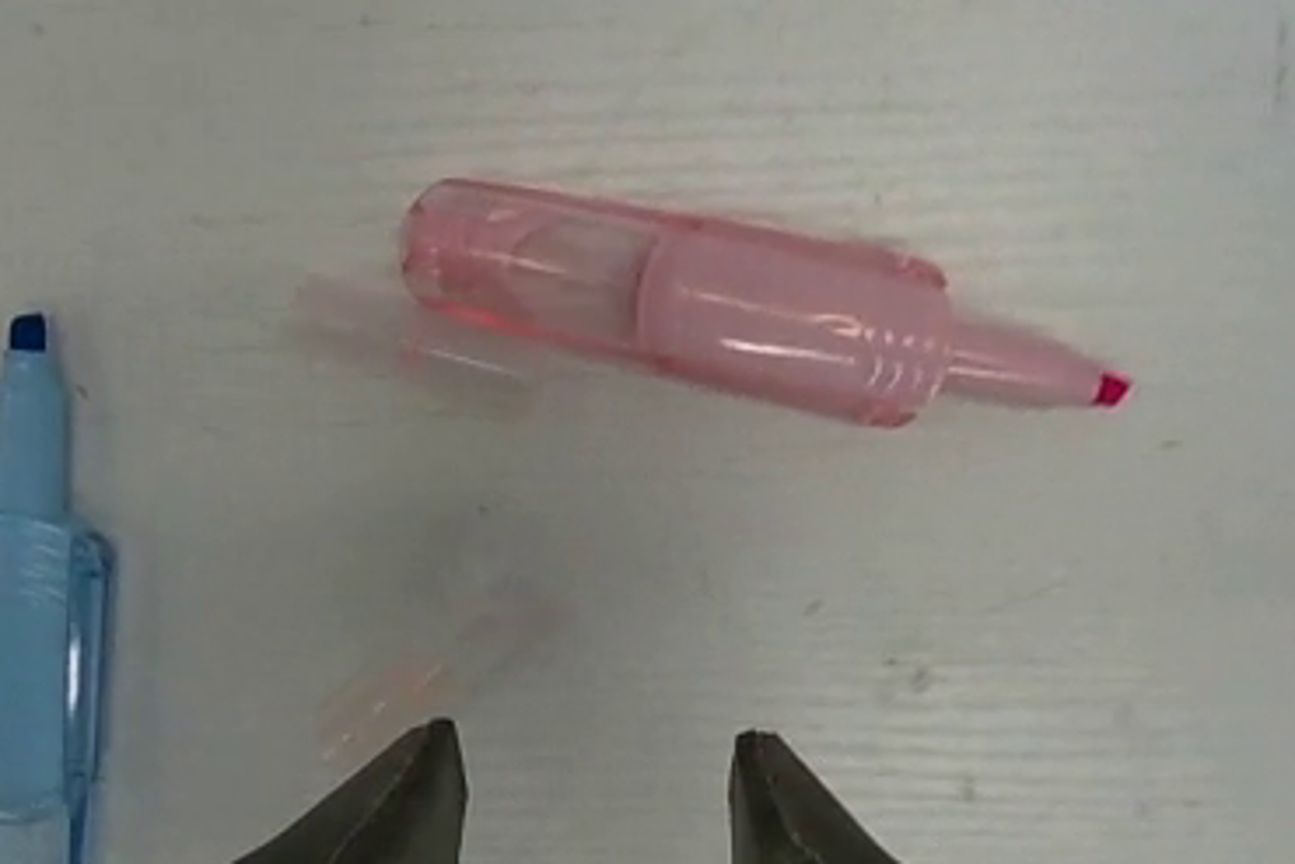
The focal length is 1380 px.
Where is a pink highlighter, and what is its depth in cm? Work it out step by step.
Pixel: (841, 330)
Edge pixels: (408, 223), (1122, 395)
Span in pixels = sqrt((1122 - 408)^2 + (395 - 223)^2) = 734 px
True span ≈ 11.7 cm
Depth = focal length * true span / span in pixels = 1380 * 11.7 / 734 = 22.0 cm
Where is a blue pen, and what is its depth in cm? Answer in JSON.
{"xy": [15, 568], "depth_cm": 21.4}
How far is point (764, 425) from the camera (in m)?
0.23
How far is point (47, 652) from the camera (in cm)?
21.7
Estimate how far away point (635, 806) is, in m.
0.24
